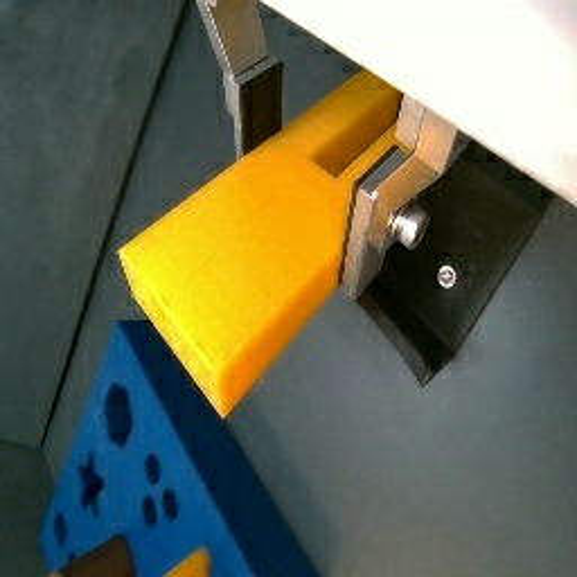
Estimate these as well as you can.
Tell me the distance from the viewpoint to pixel (122, 474). Answer: 29.9cm.
Tell me the distance from the viewpoint to pixel (521, 138). Answer: 6.1cm.
Tell me the distance from the viewpoint to pixel (98, 382). Answer: 32.4cm.
Tell me the distance from the viewpoint to pixel (154, 116). Answer: 36.5cm.
